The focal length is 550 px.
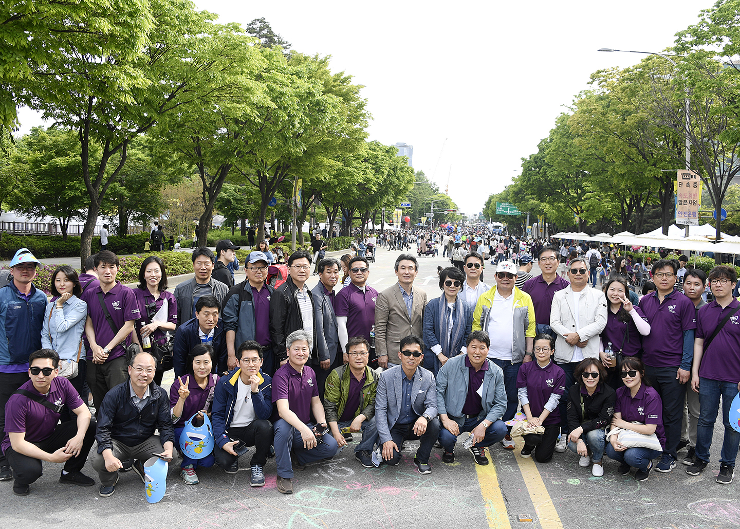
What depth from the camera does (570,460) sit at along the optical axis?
17.1 ft

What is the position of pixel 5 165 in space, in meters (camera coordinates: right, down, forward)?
(-18.60, -5.06, 28.28)

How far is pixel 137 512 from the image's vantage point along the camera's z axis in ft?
13.5

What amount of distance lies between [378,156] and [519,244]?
1694 centimetres

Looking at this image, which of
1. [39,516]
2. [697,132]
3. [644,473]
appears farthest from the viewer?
[697,132]

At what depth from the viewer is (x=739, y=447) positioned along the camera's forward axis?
5.23 meters

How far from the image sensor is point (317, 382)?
562 cm

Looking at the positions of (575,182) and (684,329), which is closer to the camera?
(684,329)

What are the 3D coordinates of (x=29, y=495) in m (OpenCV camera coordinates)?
(-2.68, 1.82, 4.37)

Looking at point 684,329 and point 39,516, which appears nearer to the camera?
point 39,516

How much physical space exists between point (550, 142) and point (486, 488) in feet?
152

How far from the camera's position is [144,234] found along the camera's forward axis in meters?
34.4

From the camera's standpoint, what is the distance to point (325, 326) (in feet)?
18.8

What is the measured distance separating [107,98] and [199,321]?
9.87m

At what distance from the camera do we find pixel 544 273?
20.6ft

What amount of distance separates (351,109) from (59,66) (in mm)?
20136

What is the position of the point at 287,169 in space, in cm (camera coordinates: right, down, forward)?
(-411, -468, 2745)

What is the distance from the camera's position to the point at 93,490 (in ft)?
14.7

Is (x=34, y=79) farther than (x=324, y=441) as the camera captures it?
Yes

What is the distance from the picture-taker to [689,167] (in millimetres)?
22812

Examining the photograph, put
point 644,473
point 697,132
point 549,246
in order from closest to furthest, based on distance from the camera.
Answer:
point 644,473 < point 549,246 < point 697,132

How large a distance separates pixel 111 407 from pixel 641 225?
38.3m

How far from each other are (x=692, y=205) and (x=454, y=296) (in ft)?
62.7
